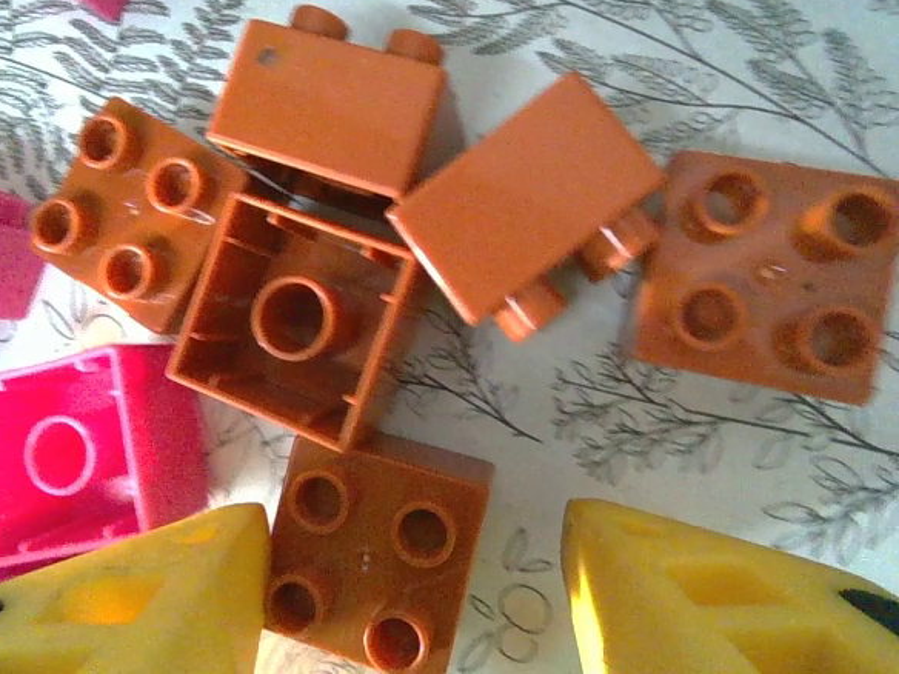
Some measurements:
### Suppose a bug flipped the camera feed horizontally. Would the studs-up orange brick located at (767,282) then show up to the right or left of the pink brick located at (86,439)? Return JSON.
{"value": "left"}

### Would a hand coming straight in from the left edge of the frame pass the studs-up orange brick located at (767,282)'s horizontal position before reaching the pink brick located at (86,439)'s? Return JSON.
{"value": "no"}

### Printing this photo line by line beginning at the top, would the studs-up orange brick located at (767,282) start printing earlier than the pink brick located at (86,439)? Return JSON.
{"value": "yes"}

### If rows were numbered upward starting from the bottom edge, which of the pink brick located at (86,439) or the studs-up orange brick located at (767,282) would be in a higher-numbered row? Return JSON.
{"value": "the studs-up orange brick"}

